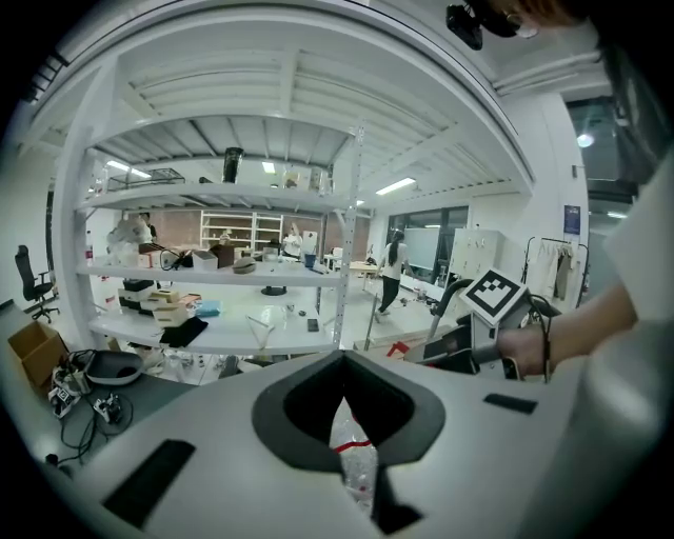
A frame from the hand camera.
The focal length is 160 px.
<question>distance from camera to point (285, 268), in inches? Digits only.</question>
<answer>36.4</answer>
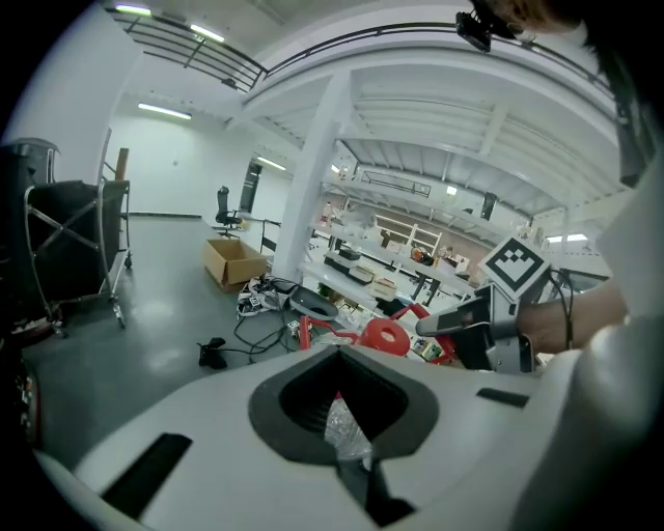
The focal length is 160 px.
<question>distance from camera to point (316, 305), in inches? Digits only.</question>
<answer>55.2</answer>
